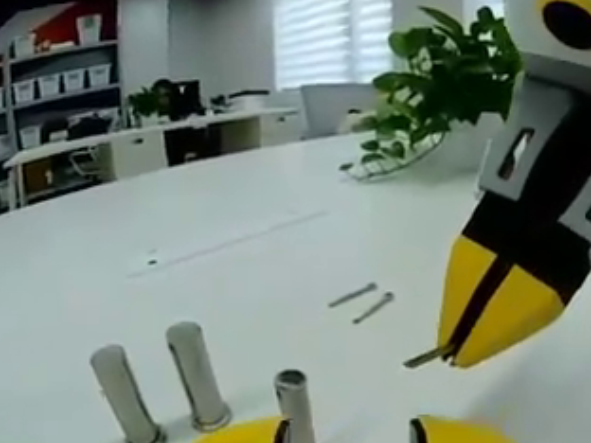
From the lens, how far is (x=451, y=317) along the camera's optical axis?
5.75 inches

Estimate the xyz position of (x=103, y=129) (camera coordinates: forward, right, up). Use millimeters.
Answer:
(3372, -1802, 863)

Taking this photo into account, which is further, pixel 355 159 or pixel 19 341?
pixel 355 159

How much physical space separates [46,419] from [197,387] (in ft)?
0.417

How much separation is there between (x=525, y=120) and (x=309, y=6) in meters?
4.326

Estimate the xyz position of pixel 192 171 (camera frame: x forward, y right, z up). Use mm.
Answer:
(961, -254, 124)

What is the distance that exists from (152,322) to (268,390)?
0.138 meters

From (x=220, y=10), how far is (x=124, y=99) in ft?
6.420

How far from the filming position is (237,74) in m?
5.253

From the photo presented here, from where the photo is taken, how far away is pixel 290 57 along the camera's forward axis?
4280mm

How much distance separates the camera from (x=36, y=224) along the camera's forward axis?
2.156 ft

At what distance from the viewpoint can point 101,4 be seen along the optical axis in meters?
4.447

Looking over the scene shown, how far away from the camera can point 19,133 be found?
406.0 cm

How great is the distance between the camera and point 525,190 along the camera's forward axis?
139 millimetres

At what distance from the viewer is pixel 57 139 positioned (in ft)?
13.937

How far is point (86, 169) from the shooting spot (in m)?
3.953

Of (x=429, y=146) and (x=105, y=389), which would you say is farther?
(x=429, y=146)

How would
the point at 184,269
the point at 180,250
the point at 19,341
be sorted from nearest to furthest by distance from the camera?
the point at 19,341 < the point at 184,269 < the point at 180,250

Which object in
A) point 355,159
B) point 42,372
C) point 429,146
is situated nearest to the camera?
point 42,372

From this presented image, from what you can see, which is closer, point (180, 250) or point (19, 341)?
point (19, 341)

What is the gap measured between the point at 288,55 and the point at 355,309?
4424 mm

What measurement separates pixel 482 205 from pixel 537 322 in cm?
5.4

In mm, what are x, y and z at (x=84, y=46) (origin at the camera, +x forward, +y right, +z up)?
(4286, -2752, 2250)
